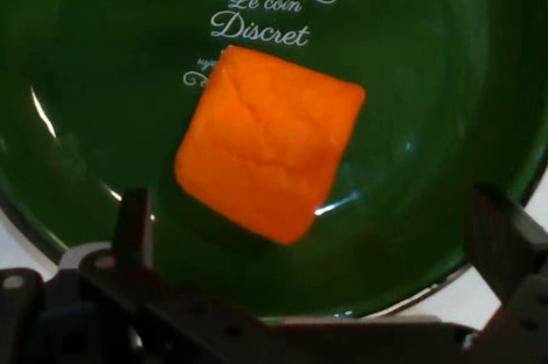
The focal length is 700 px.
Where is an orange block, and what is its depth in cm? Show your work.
Pixel: (269, 140)
Opposite edges: (234, 221), (295, 63)
Apparent span = sqrt((295 - 234)^2 + (221 - 63)^2) = 169 px
Physical span: about 5.5 cm
Distance from the camera = focal length * physical span / apparent span = 700 * 5.5 / 169 = 22.8 cm
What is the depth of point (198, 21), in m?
0.29
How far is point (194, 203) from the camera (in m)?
0.27
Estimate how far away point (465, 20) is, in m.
0.28
